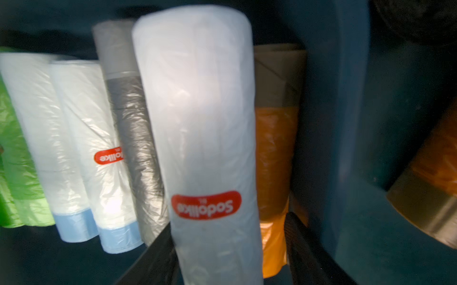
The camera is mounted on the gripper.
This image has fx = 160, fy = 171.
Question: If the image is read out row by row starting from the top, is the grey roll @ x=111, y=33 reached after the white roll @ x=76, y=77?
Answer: no

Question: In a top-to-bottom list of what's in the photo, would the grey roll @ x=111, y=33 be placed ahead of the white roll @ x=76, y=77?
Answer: yes

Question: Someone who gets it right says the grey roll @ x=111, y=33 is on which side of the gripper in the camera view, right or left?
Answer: left

